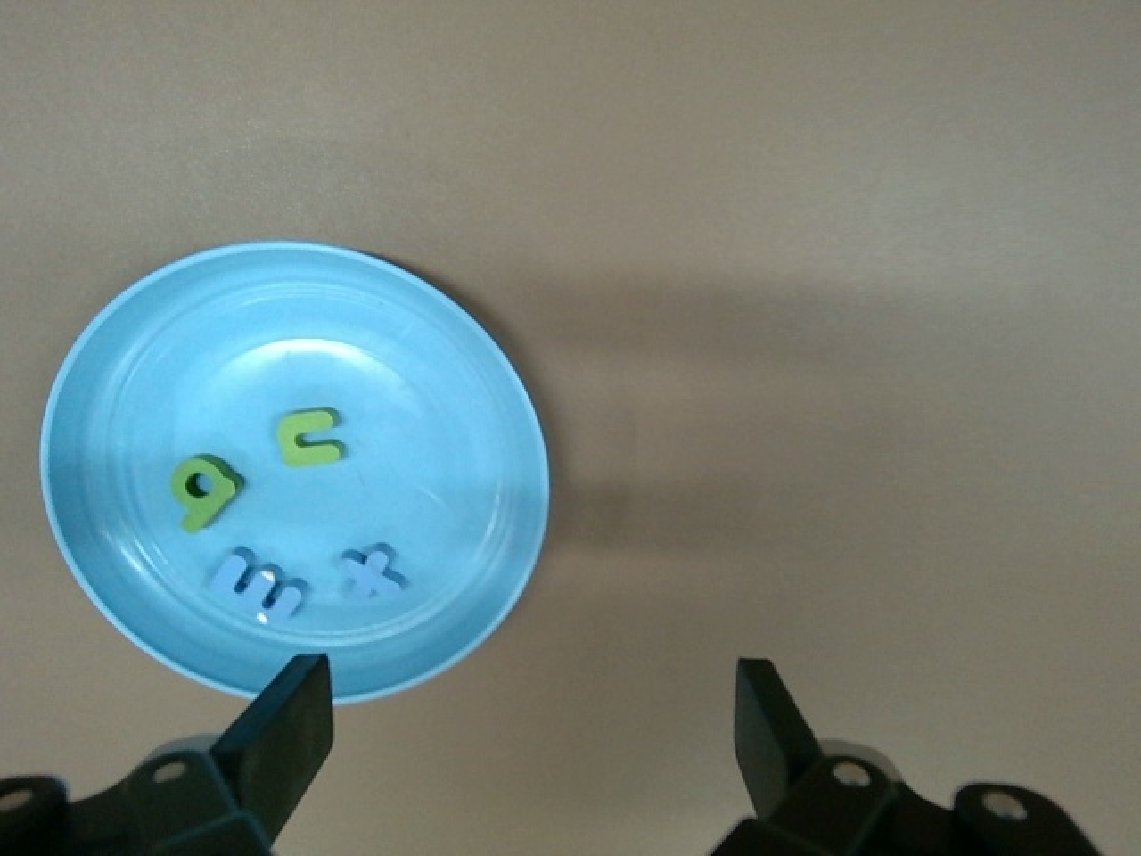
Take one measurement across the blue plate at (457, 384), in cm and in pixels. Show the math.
True span ≈ 19.7 cm
Opposite edges: (39, 453), (548, 489)
Span in pixels = sqrt((548 - 39)^2 + (489 - 453)^2) = 510 px
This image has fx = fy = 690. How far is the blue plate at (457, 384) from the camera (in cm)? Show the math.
Distance from the camera = focal length * true span / span in pixels = 690 * 19.7 / 510 = 26.7 cm
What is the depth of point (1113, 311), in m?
0.328
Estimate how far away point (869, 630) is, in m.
0.360
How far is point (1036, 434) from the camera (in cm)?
34.1
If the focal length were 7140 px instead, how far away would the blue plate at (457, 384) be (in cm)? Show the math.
Distance from the camera = focal length * true span / span in pixels = 7140 * 19.7 / 510 = 275.8 cm
